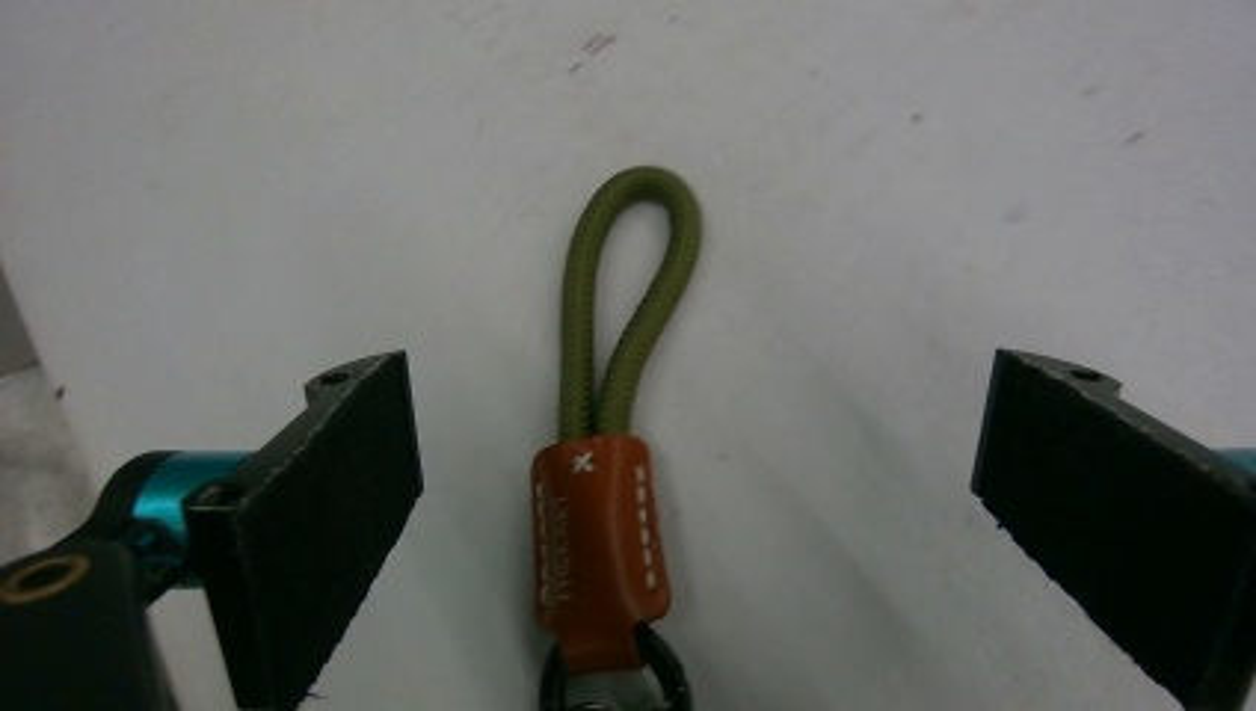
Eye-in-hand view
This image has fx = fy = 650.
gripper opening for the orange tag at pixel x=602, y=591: 0.023 m
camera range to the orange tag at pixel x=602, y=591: 0.110 m
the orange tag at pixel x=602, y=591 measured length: 0.040 m
